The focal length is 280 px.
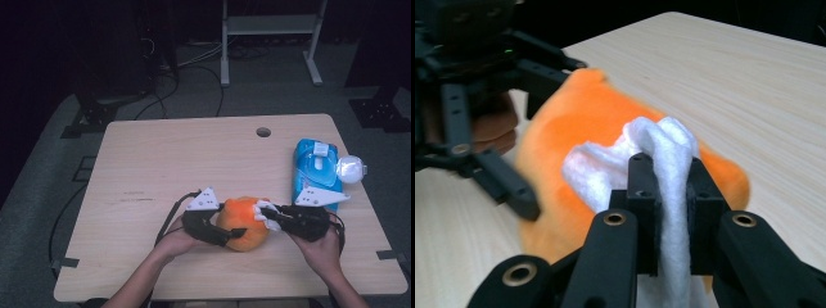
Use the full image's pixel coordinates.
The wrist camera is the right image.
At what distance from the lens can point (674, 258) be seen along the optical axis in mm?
76

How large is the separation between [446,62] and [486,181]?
77 millimetres

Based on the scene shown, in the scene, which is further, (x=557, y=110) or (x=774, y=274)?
(x=557, y=110)

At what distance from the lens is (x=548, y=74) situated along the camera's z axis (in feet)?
0.610

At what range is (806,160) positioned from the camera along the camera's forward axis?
0.256m

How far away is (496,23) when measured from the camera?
0.177 metres

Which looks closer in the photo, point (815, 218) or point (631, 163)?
point (631, 163)

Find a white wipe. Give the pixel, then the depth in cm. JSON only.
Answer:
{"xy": [665, 167], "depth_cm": 8.9}

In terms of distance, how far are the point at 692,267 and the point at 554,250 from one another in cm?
5.4

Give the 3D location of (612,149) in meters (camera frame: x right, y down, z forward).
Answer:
(-0.003, -0.002, 0.115)

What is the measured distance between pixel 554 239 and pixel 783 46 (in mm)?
491

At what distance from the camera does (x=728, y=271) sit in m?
0.064

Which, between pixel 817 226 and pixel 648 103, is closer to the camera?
pixel 817 226

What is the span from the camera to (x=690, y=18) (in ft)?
1.979

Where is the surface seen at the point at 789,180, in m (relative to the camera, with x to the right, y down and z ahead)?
(0.152, 0.024, 0.242)

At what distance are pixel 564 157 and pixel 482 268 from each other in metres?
0.161

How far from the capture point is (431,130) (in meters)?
0.159

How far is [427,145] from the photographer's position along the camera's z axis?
139 millimetres
